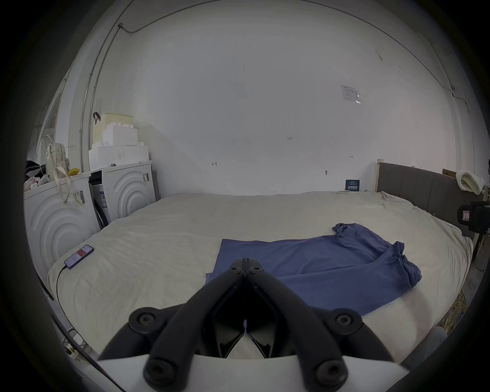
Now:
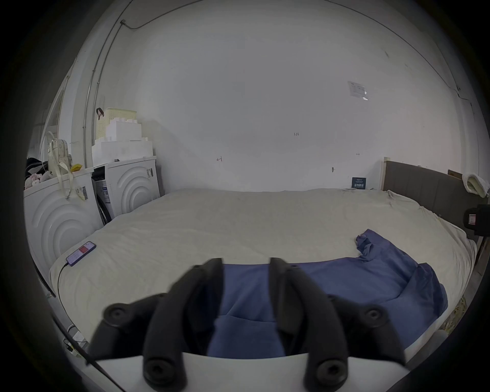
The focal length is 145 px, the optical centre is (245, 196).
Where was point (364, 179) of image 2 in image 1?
[357, 181]
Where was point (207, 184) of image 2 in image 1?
[202, 189]
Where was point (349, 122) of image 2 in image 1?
[342, 125]
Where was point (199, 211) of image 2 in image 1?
[195, 215]
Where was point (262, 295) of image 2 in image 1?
hidden
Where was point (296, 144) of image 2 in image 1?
[289, 148]
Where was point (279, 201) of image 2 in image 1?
[273, 205]
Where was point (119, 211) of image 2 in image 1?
[116, 215]
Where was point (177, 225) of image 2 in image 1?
[173, 228]
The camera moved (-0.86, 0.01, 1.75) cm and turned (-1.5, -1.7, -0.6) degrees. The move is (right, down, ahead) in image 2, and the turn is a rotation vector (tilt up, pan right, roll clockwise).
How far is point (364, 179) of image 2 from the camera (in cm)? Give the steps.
In image 1: (357, 181)
Lens distortion: too large to triangulate
Estimated depth ≈ 108.0 cm
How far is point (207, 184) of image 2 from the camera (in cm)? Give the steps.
In image 1: (202, 189)
Lens distortion: small
Corrected for the turn = (202, 189) rotated by (1.5, 1.7, 0.6) degrees = (207, 185)
Parallax in y = 185 - 184 = 1 px, too small to triangulate
Estimated depth ≈ 128.2 cm
